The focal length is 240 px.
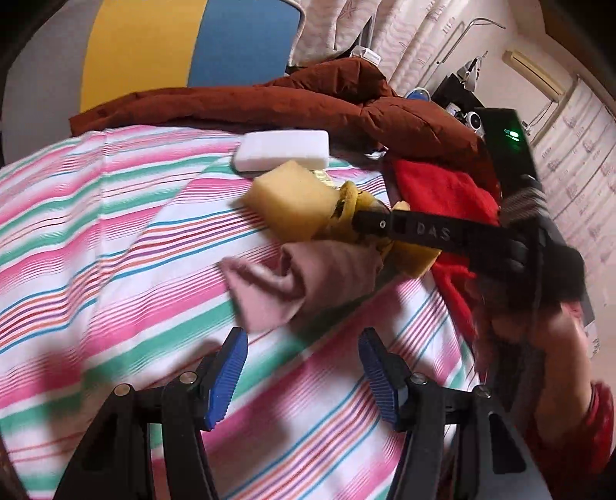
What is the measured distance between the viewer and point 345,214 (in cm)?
18.7

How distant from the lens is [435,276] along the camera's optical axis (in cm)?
24.1

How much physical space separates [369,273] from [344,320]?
41mm

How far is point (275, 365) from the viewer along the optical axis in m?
0.136

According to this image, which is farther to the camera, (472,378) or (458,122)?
(458,122)

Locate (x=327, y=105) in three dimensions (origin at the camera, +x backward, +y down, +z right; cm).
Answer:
(-26.4, -22.0, 3.3)

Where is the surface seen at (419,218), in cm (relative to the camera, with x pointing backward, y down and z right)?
(-10.6, -2.5, 5.8)

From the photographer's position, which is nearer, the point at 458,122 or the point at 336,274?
the point at 336,274

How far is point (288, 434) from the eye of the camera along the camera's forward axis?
11.3 centimetres

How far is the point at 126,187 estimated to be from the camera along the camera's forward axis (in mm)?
159

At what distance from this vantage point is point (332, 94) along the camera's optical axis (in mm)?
352

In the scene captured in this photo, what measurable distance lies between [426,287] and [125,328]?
10.85 inches

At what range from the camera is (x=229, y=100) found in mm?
229

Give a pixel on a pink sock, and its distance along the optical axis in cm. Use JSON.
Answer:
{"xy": [293, 285], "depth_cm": 15.2}

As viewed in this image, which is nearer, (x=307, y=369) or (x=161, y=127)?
(x=307, y=369)

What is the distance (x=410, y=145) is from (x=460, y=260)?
19.3 cm

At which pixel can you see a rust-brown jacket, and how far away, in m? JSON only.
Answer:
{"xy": [308, 100], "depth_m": 0.256}

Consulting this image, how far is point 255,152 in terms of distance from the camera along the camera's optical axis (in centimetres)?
21.3

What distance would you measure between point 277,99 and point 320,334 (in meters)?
0.279
